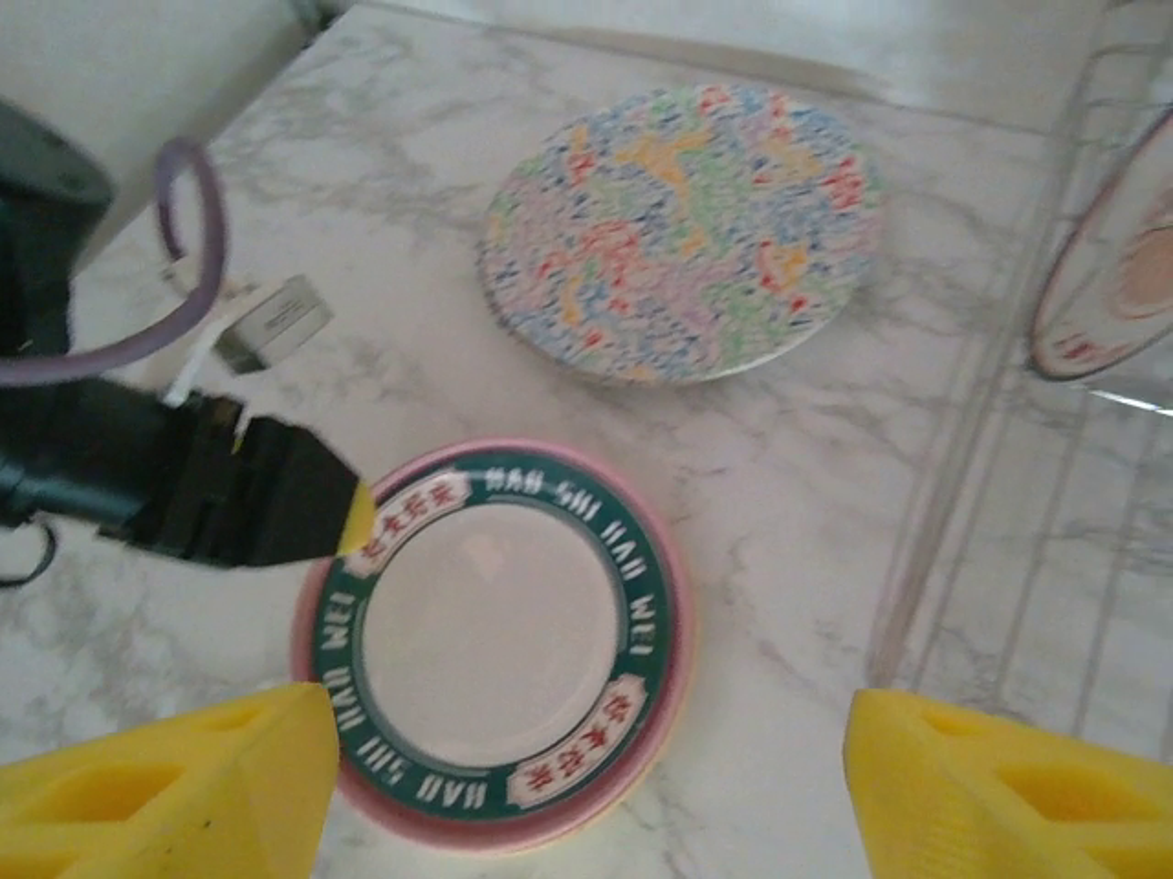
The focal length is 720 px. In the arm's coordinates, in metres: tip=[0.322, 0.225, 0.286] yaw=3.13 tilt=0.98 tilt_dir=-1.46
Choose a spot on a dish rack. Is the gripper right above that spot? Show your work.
Dish rack: at (1029, 605)
Spot straight below the gripper: (702, 831)
Gap right in the image ≈ 0.159 m
Gap up in the image ≈ 0.092 m
Image right, in the arm's axes = (cos(yaw), sin(yaw)) = (cos(3.13), sin(3.13)) = (-1.000, 0.012)
Image up, in the arm's axes = (-sin(yaw), cos(yaw)) = (-0.012, -1.000)
Move = gap right × image right + gap up × image up = 0.159 × (-1.000, 0.012) + 0.092 × (-0.012, -1.000) = (-0.160, -0.090) m
Goal = tip + move = (0.322, 0.225) + (-0.160, -0.090) = (0.162, 0.135) m
Distance to move = √((-0.160)² + (-0.090)²) = 0.184 m
Lined up (within 0.02 m)? 0.184 ≥ 0.02, so no
